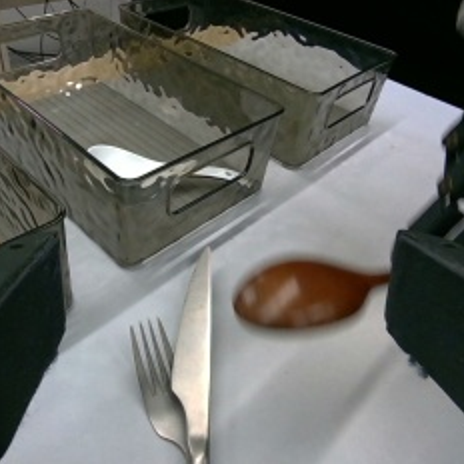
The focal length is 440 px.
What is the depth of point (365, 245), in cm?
33.7
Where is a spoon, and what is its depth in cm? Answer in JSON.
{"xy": [305, 291], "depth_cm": 19.1}
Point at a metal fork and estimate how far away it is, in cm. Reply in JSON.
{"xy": [159, 383], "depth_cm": 23.1}
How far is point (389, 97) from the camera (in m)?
0.534
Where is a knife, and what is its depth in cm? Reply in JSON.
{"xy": [195, 353], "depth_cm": 23.8}
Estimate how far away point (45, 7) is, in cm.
160.9
